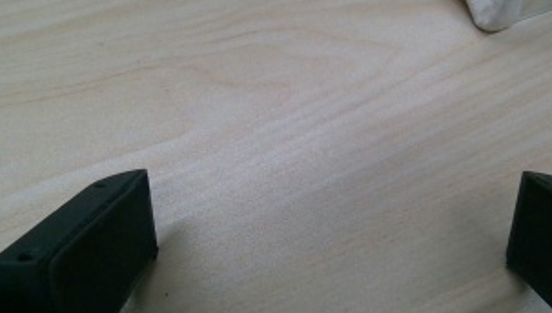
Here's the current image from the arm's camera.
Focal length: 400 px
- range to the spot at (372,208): 0.105 metres
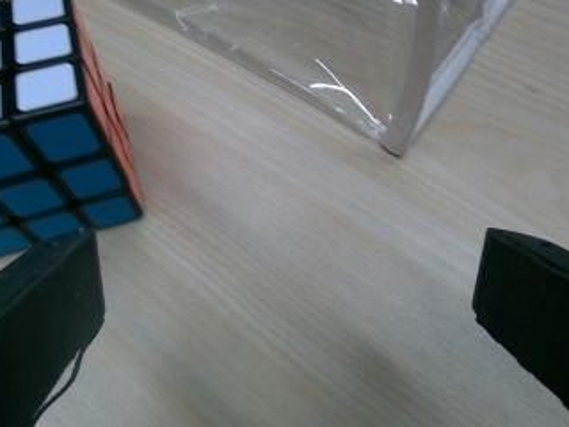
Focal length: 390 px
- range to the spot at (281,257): 0.137 metres
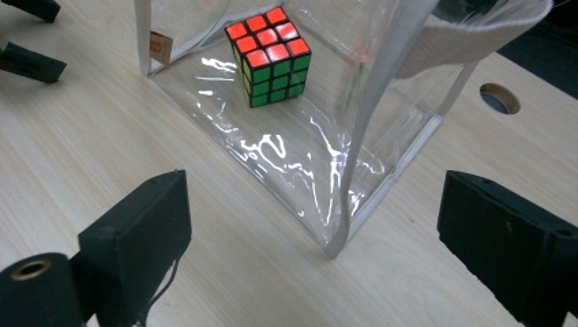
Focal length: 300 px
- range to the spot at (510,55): 1.508 metres
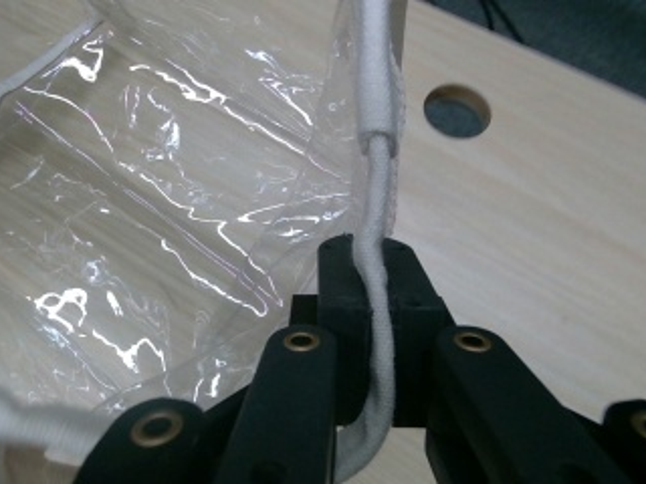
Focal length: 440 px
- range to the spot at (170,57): 0.338 metres
